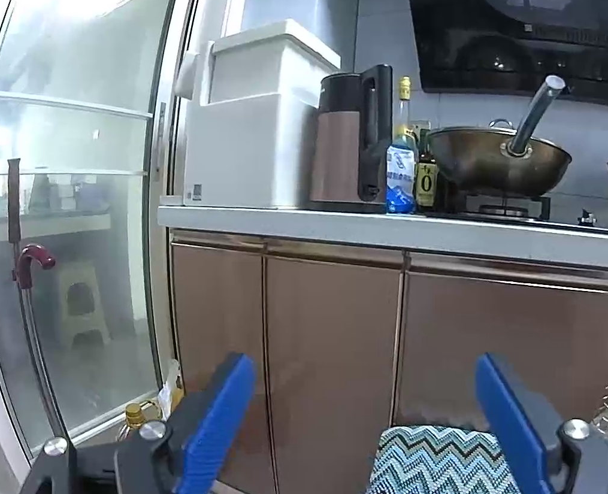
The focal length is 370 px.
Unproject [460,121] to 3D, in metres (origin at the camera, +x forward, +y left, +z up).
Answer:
(0.997, -0.461, 0.388)

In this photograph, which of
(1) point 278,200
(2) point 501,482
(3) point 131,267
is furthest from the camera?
(3) point 131,267

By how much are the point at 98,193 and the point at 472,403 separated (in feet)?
3.165

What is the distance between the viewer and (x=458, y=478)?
1.306ft

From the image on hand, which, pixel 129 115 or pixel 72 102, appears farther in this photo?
pixel 129 115

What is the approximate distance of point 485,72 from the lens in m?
0.871

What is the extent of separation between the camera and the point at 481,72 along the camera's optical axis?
878 millimetres

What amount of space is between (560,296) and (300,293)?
429 millimetres

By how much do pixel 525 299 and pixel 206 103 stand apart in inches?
28.16

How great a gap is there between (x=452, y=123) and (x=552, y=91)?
665mm

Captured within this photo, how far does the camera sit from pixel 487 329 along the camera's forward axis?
493 millimetres

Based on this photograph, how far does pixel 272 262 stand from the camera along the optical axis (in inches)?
26.29

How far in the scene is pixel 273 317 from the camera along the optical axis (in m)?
0.681

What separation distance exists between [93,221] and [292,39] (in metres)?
0.653

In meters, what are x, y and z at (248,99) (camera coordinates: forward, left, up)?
(0.667, 0.114, 0.283)

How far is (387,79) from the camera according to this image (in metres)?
0.565

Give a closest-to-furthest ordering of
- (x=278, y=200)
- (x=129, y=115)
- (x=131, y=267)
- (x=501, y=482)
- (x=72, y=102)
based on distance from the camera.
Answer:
1. (x=501, y=482)
2. (x=278, y=200)
3. (x=72, y=102)
4. (x=129, y=115)
5. (x=131, y=267)

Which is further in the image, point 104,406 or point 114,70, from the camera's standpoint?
point 104,406

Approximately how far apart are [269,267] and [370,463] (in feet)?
1.405

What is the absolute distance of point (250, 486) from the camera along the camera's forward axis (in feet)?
2.628

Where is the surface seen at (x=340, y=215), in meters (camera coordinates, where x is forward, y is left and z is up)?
(0.587, -0.058, 0.050)

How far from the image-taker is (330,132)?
642mm

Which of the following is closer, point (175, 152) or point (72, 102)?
point (72, 102)
